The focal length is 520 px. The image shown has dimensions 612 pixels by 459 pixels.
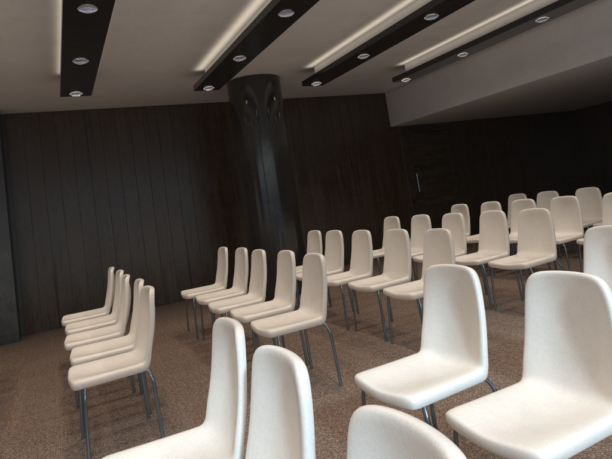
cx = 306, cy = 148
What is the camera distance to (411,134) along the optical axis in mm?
10673

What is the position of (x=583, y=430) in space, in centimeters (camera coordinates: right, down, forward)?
(87, 89, 165)

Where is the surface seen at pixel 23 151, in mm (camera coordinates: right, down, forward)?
(-4108, 42, 7619)

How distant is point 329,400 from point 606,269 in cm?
189

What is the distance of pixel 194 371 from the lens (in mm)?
4469

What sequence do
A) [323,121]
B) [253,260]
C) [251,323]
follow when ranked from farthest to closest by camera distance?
1. [323,121]
2. [253,260]
3. [251,323]

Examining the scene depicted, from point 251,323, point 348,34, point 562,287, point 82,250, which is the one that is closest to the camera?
point 562,287

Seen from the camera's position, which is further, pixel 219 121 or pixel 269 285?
pixel 219 121

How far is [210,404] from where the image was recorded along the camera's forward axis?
2124mm

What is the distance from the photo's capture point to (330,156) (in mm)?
9777

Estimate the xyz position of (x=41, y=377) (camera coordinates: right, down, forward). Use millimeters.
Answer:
(-2528, 2187, 5007)

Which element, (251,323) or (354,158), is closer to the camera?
(251,323)

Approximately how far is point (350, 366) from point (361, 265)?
1601 millimetres

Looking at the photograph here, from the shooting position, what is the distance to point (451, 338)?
2.52 m

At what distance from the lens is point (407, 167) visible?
1047 cm

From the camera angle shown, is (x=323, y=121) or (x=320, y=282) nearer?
(x=320, y=282)

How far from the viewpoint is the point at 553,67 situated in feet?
23.0

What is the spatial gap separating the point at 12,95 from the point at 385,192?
6.53 m

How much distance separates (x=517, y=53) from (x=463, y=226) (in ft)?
10.0

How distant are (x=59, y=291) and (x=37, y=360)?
1.92m

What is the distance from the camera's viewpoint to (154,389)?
3.15 m

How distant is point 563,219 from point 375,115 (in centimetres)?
477

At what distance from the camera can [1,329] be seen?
6.85 m
